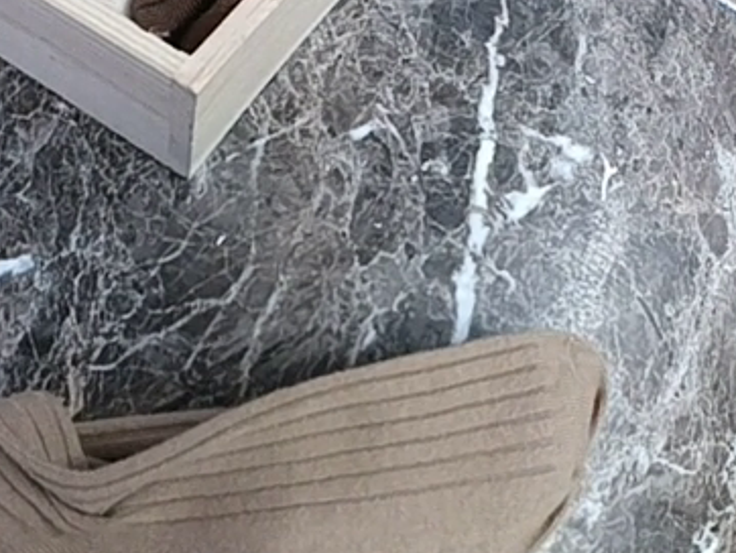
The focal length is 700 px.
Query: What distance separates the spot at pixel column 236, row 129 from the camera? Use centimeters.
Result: 19.9 cm
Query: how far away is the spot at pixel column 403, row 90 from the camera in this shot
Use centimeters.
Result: 21.6 cm
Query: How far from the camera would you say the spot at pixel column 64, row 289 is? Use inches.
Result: 6.9 in
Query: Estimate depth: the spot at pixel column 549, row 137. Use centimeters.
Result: 22.7 cm
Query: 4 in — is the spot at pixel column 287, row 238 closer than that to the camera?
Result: no
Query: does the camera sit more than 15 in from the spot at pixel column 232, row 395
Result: no
